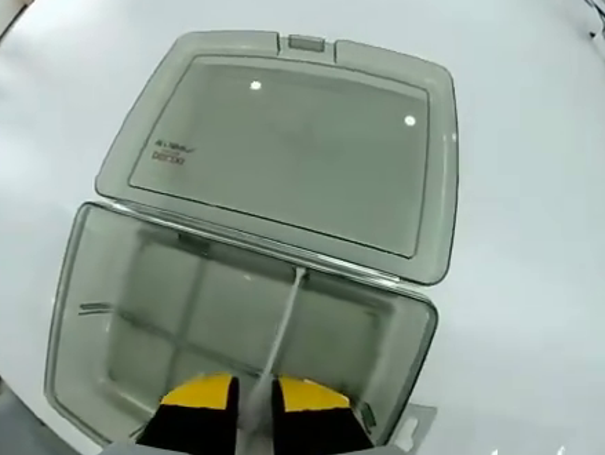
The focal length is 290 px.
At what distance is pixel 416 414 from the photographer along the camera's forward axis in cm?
8.8

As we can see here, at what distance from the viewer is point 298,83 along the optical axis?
135 mm

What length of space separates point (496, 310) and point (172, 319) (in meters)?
0.18

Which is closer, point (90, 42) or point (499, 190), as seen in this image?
point (499, 190)

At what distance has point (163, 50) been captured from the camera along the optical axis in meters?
0.18

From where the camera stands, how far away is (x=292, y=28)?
17.8 centimetres

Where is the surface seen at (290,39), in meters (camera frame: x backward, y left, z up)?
(-0.139, 0.003, 0.106)

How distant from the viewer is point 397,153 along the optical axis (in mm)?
123

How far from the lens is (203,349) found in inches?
5.42

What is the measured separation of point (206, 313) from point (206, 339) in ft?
0.05

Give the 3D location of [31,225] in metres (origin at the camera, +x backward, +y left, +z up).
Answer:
(-0.164, 0.222, 0.007)

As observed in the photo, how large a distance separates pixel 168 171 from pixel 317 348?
4.44 inches

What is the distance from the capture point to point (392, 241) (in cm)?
11.2

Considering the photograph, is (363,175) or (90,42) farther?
(90,42)

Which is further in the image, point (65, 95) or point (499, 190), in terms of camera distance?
point (65, 95)

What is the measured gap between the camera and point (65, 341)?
0.342 feet
